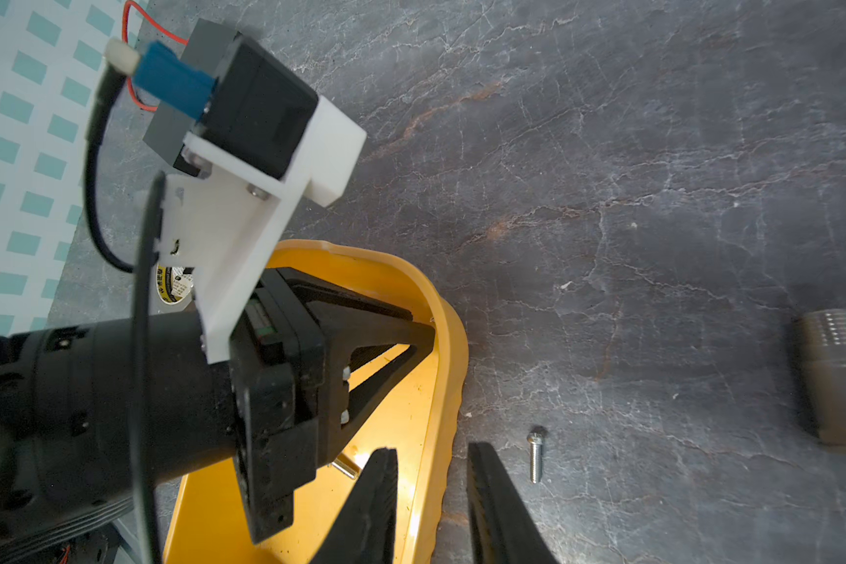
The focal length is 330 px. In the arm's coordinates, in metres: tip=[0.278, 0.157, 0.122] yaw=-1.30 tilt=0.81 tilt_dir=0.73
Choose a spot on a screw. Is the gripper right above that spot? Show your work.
Screw: pixel (535, 438)
Spot straight below the gripper: (514, 423)
Offset right in the image ≈ 0.012 m
Offset up in the image ≈ -0.005 m
Image right, in the arm's axes = (cos(yaw), sin(yaw)) = (cos(-1.30), sin(-1.30)) = (0.267, -0.964)
Image up, in the arm's axes = (-sin(yaw), cos(yaw)) = (0.964, 0.267)
Move = offset right × image right + offset up × image up = 0.012 × (0.267, -0.964) + (-0.005) × (0.964, 0.267) = (-0.002, -0.013) m
Goal = tip + move = (0.278, 0.157) + (-0.002, -0.013) = (0.276, 0.144) m
Distance to move = √((-0.002)² + (-0.013)²) = 0.013 m
Lined up (within 0.02 m)? 0.013 < 0.02, so yes
